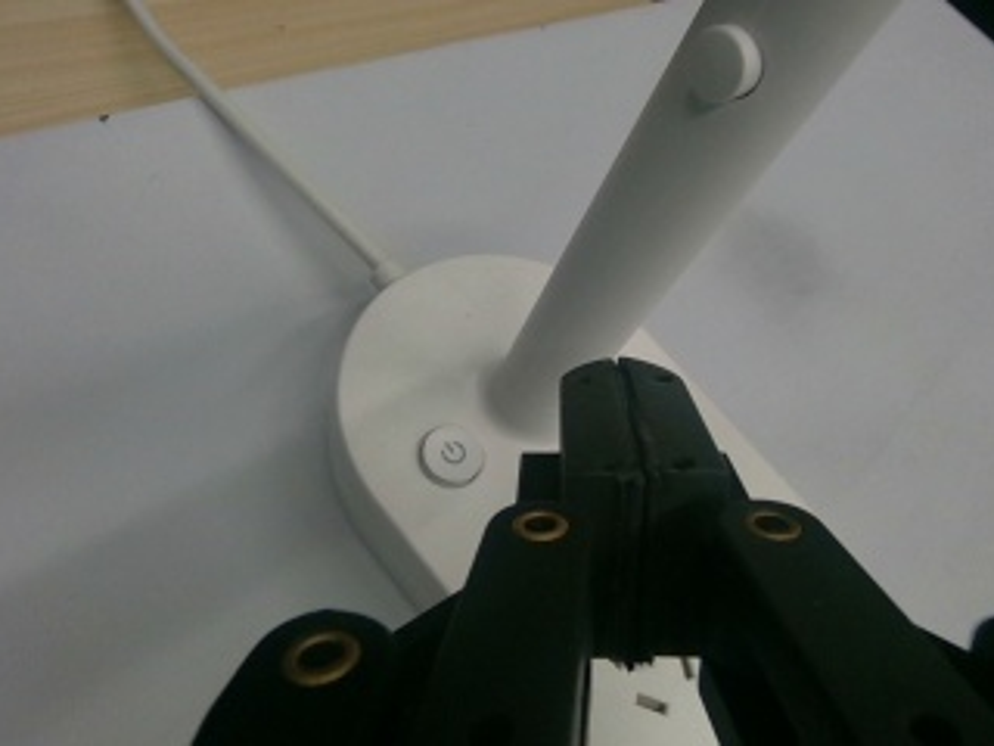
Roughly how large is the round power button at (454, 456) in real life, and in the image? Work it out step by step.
True size ≈ 1.5 cm
Edges: (420, 456), (483, 456)
Size in pixels = 483 - 420 = 63 px
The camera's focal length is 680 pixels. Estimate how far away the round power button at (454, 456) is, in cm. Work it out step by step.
Distance from the camera = focal length * true size / size in pixels = 680 * 1.5 / 63 = 16.2 cm
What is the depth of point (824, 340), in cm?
28.4
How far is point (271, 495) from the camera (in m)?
0.180
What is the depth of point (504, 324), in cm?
19.4
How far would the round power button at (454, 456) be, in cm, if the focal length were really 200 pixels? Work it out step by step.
Distance from the camera = focal length * true size / size in pixels = 200 * 1.5 / 63 = 4.8 cm
